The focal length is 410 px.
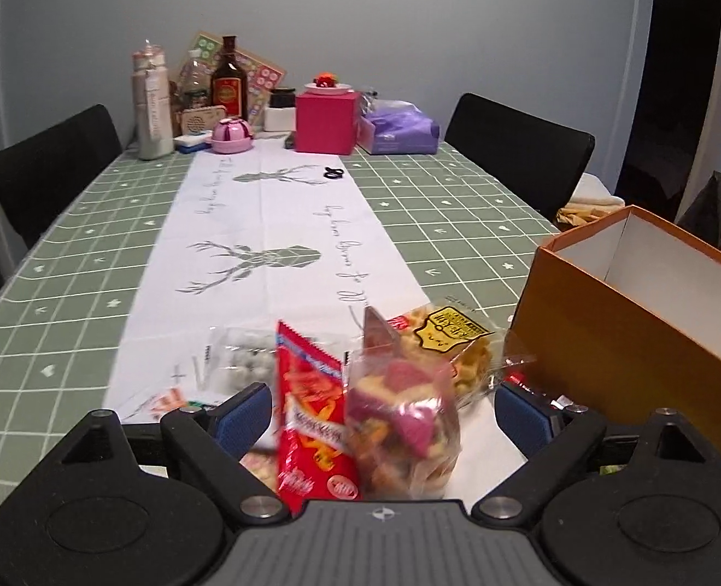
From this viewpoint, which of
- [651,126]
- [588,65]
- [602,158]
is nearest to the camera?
[588,65]

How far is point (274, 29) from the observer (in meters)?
0.869

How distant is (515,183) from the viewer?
798 mm

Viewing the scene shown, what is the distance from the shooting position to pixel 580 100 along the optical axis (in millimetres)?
1139

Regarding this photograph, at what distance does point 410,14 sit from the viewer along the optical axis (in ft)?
2.975

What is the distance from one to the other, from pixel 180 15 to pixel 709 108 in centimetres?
251.9

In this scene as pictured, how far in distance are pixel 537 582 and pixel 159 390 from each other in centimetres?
30.3

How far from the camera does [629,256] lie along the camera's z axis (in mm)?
380

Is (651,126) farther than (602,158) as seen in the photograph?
Yes

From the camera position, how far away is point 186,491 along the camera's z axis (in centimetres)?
6.3

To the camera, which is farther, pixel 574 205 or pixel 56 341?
pixel 574 205

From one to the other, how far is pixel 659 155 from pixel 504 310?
301.6 cm

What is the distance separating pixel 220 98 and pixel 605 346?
1000mm

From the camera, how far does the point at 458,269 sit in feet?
1.473

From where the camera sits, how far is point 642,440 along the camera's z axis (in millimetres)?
72

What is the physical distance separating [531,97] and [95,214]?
4.013ft

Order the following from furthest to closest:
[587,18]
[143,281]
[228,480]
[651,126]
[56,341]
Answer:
1. [651,126]
2. [587,18]
3. [143,281]
4. [56,341]
5. [228,480]

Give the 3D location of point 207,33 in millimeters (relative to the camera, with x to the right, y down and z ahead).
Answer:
(-397, -657, 832)

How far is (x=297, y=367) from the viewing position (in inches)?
10.16

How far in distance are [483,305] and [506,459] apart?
17.9 centimetres

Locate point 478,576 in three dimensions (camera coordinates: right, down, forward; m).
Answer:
(0.015, 0.039, 0.044)

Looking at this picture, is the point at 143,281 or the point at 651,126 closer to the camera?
the point at 143,281

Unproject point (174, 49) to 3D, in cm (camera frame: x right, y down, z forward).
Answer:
(-48.8, -62.1, 83.3)
